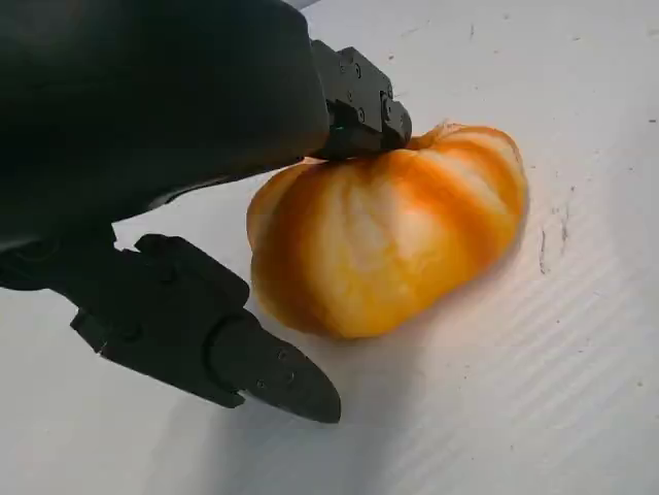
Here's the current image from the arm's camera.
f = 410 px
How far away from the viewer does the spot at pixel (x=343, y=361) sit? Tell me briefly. In camera coordinates, the spot at pixel (x=343, y=361) has a depth of 15.6 cm.
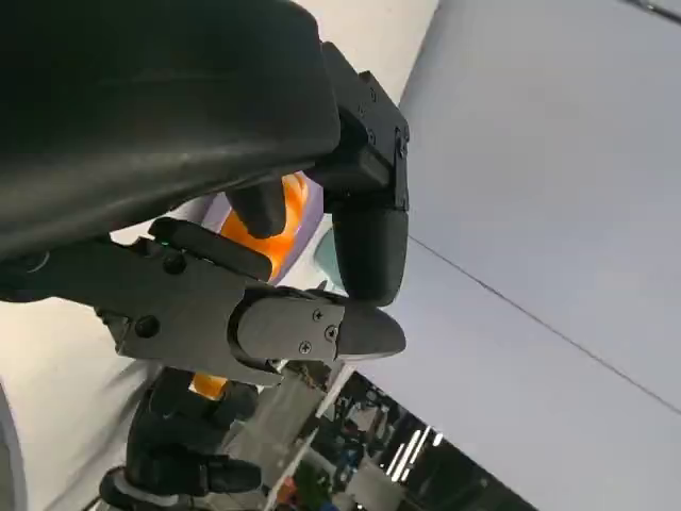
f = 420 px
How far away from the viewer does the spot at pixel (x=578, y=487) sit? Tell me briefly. In camera coordinates, the spot at pixel (x=578, y=487) has a depth of 73.8 cm.
